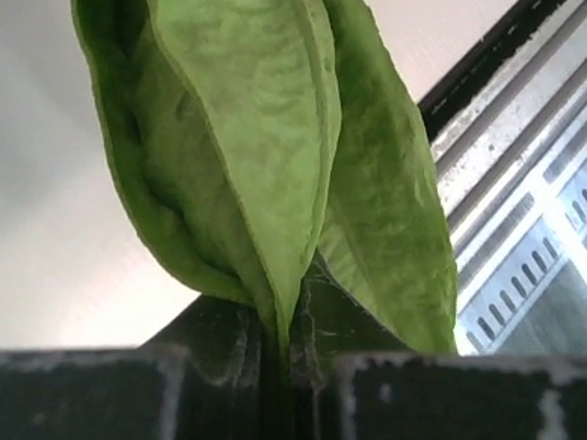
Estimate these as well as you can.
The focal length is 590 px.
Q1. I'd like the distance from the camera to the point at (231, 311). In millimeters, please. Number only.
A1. 94

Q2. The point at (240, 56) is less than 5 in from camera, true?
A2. Yes

